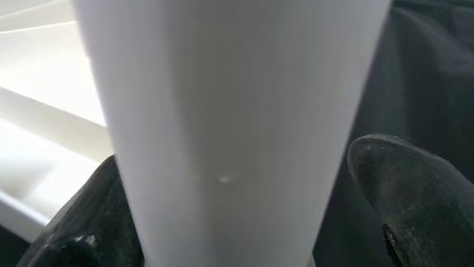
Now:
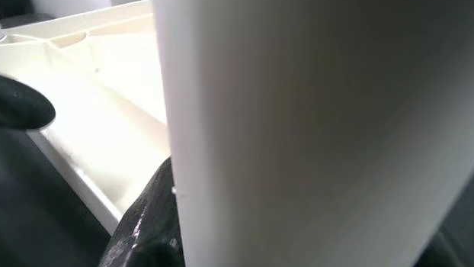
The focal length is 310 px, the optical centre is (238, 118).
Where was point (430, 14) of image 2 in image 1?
out of view
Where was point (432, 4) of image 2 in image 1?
out of view
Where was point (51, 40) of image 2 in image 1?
out of view
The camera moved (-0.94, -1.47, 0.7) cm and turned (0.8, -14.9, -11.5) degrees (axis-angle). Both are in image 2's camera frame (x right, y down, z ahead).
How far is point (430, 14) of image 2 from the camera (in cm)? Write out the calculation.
Same point in image 1: out of view, so can't triangulate
Estimated depth ≈ 4.3 cm
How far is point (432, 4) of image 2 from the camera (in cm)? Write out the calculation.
Same point in image 1: out of view, so can't triangulate
Estimated depth ≈ 4.2 cm
